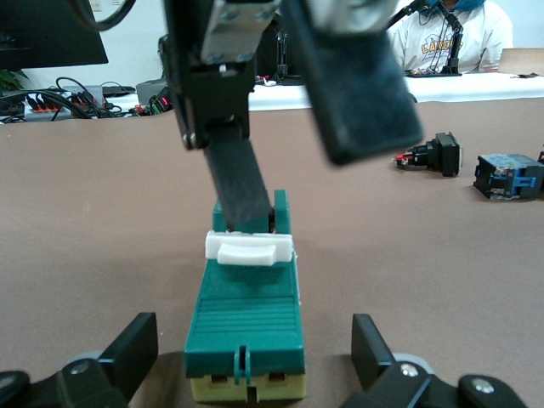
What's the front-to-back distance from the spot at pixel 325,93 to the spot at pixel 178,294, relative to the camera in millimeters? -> 90 mm
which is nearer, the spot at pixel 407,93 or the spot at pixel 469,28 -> The spot at pixel 407,93
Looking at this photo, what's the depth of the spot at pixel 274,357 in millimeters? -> 115 mm
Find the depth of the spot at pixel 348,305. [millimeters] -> 173 mm
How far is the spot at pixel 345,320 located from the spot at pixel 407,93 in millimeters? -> 110 mm
